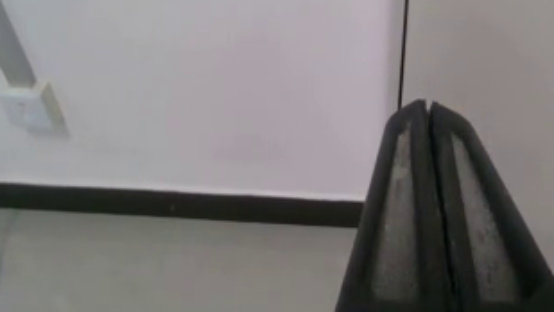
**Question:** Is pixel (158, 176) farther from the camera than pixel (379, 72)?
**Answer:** Yes.

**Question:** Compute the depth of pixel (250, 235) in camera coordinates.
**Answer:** 111.1 centimeters.

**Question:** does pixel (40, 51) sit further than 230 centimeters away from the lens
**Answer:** No.

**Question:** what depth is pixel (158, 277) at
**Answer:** 107.5 centimeters.

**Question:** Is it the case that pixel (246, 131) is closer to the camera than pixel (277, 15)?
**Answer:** No.

